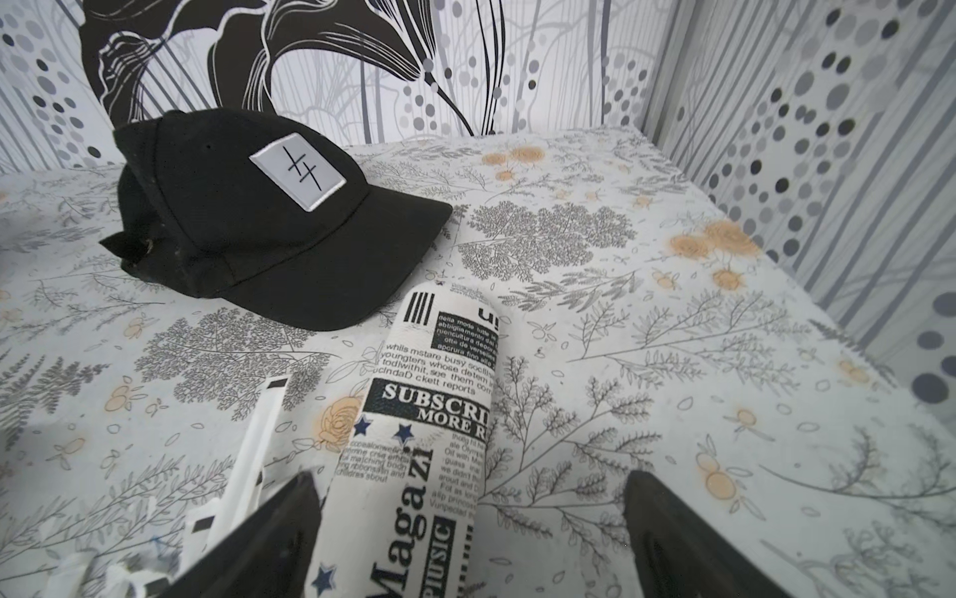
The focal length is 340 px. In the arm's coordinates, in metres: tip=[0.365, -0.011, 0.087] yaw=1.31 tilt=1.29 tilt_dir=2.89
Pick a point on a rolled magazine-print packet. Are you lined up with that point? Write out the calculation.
Rolled magazine-print packet: at (434, 404)
Where the gripper would land if it went straight down: (479, 554)
Offset right in the picture: about -0.019 m
Offset up in the picture: about 0.045 m
Picture right, in the arm's axes = (cos(yaw), sin(yaw)) = (cos(1.31), sin(1.31)) = (0.258, 0.966)
Picture up, in the arm's axes = (-sin(yaw), cos(yaw)) = (-0.966, 0.258)
Move = offset right * picture right + offset up * picture up = -0.019 * (0.258, 0.966) + 0.045 * (-0.966, 0.258) = (-0.048, -0.007) m
New position = tip + move = (0.365, -0.011) + (-0.048, -0.007) = (0.317, -0.018) m
Length of the move = sqrt((-0.048)^2 + (-0.007)^2) = 0.049 m
Lined up (within 0.02 m)? 0.049 >= 0.02, so no
